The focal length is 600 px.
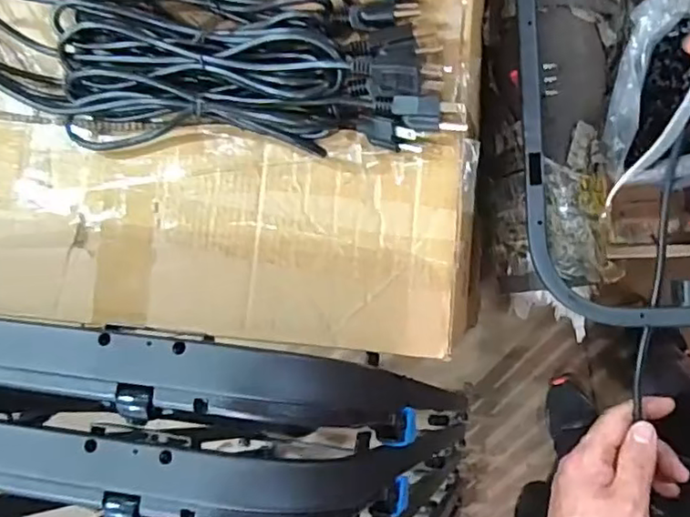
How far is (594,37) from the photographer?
50.9 centimetres

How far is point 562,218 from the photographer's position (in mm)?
488

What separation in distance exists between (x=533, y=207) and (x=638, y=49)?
18.2 centimetres

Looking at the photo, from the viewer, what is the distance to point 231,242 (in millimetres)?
504

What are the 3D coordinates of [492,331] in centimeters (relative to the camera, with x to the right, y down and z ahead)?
(33.1, 16.3, 131.3)

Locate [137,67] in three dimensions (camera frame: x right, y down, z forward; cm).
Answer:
(-16.6, -15.6, 51.4)

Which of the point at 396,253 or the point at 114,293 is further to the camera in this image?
the point at 114,293

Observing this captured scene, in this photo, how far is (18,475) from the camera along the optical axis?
412 millimetres

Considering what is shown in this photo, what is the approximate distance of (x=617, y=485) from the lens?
0.432 meters

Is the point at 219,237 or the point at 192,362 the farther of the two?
the point at 219,237

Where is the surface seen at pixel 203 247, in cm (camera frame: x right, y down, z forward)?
(-11.2, -1.0, 51.0)

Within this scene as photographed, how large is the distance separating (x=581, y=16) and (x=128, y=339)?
0.437m

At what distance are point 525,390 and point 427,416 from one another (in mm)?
516

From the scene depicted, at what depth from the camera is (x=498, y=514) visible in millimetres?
1310

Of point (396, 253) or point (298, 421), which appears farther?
point (396, 253)

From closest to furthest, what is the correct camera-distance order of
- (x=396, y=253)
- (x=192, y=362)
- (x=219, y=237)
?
1. (x=192, y=362)
2. (x=396, y=253)
3. (x=219, y=237)

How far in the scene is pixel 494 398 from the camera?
132.1 cm

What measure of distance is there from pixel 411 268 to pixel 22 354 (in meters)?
0.262

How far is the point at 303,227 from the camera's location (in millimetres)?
486

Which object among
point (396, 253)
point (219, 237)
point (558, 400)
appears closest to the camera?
point (396, 253)

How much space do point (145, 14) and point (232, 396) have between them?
0.328 m

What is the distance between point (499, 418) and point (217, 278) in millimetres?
988

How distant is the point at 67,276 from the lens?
53.8 centimetres
